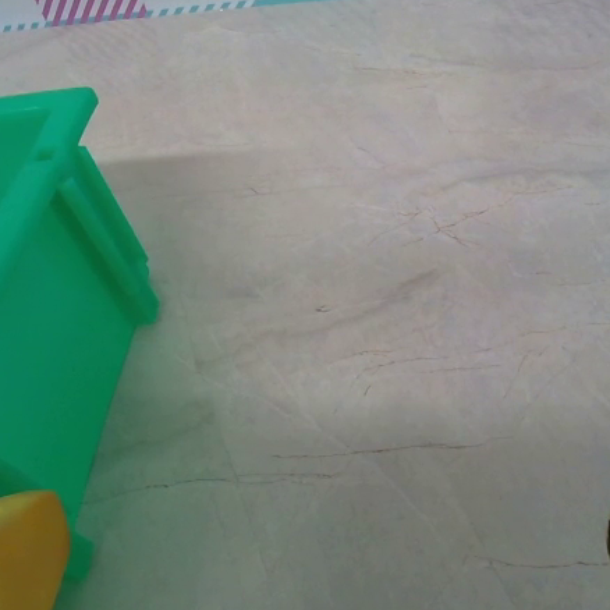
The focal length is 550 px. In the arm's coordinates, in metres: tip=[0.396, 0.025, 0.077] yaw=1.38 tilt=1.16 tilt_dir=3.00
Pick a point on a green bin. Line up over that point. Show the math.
Green bin: at (2, 297)
Spot straight below the gripper: (365, 604)
Error right in the picture ≈ -0.076 m
Error up in the picture ≈ 0.051 m
Picture right, in the arm's axes = (cos(yaw), sin(yaw)) = (cos(1.38), sin(1.38)) = (0.190, 0.982)
Picture up, in the arm's axes = (-sin(yaw), cos(yaw)) = (-0.982, 0.190)
Move = error right * picture right + error up * picture up = -0.076 * (0.190, 0.982) + 0.051 * (-0.982, 0.190) = (-0.065, -0.065) m
Goal = tip + move = (0.396, 0.025) + (-0.065, -0.065) = (0.331, -0.040) m
Distance to move = sqrt((-0.065)^2 + (-0.065)^2) = 0.092 m
Lined up to begin with (within 0.02 m)? 0.092 >= 0.02, so no
